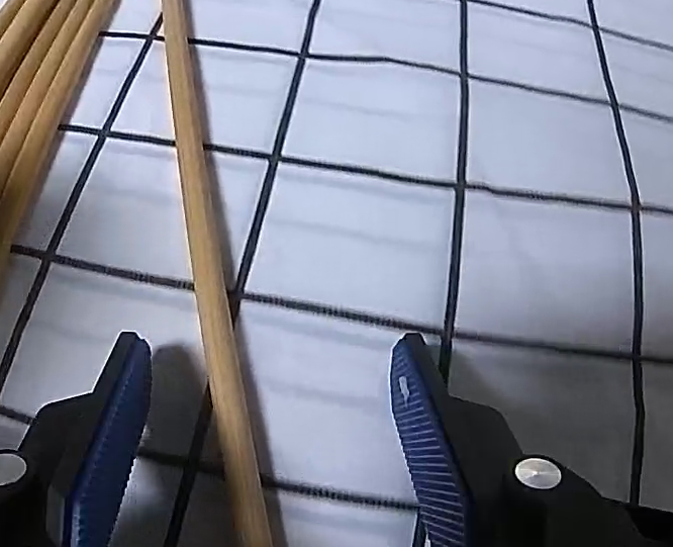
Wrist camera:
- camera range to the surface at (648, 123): 16.5cm
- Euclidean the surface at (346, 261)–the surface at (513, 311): 4.0cm
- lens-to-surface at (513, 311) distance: 13.7cm
